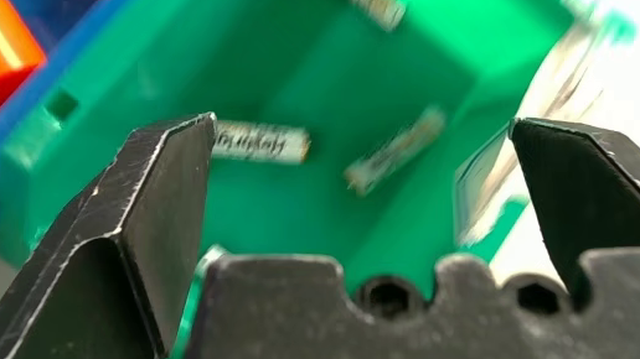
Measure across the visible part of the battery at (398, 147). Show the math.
Real size ≈ 5.0 cm
Edge pixels: (350, 185), (443, 113)
Size in the image = √((443 − 350)² + (185 − 113)²) = 118 px
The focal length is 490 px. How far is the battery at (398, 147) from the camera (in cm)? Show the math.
Depth = focal length × real size ÷ size in the image = 490 × 5.0 ÷ 118 = 20.8 cm
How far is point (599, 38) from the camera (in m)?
0.147
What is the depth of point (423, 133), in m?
0.206
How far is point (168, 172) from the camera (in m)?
0.072
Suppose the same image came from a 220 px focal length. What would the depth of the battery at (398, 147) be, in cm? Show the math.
Depth = focal length × real size ÷ size in the image = 220 × 5.0 ÷ 118 = 9.3 cm
